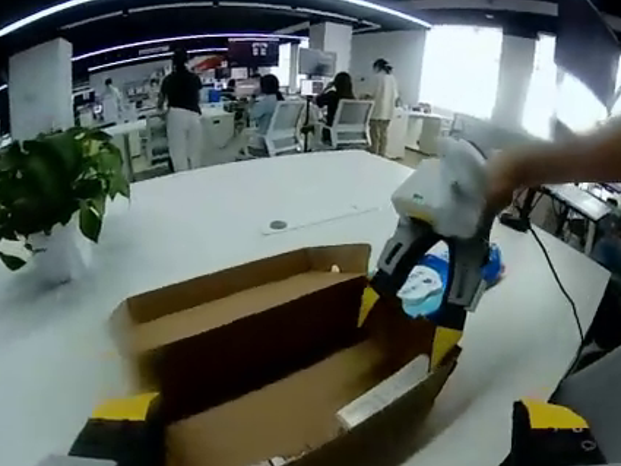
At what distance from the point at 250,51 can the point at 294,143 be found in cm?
118.5

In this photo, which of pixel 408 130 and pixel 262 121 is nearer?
pixel 262 121

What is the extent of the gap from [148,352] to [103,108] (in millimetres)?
5397

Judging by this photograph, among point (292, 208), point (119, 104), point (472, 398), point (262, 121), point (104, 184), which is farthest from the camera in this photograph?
point (119, 104)

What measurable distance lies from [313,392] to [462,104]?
16.748 ft

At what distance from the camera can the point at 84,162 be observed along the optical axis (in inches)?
17.74

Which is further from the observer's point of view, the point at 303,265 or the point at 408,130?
the point at 408,130

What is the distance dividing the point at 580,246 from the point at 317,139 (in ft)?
9.219

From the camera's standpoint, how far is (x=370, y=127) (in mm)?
3512

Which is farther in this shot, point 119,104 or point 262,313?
point 119,104

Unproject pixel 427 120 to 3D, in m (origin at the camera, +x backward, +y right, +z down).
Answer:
(-4.338, 1.773, -1.791)

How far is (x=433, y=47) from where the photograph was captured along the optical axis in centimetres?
439.4

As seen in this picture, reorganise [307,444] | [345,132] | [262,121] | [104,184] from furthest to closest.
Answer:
[345,132], [262,121], [104,184], [307,444]

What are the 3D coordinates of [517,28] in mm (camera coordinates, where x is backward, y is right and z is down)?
(-3053, 2942, -3187)

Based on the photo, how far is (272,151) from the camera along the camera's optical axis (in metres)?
2.718

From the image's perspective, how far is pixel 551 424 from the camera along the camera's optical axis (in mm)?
62

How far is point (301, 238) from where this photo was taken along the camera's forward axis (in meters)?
0.628

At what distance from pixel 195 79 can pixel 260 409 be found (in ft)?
9.088

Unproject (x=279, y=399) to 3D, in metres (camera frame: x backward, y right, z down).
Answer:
(-0.302, -0.037, 0.181)

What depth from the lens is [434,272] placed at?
1.507ft

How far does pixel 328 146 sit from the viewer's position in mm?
3196

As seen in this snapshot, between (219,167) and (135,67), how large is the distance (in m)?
5.986

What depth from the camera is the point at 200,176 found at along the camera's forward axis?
39.62 inches
